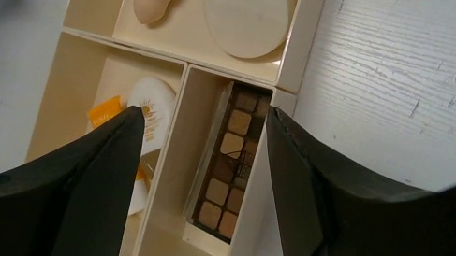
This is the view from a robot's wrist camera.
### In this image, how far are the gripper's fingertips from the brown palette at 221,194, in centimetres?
18.4 cm

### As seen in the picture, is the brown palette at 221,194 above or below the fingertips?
Below

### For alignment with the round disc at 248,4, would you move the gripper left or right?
Right

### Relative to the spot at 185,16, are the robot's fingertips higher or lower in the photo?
Lower

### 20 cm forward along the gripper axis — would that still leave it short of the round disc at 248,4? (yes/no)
No

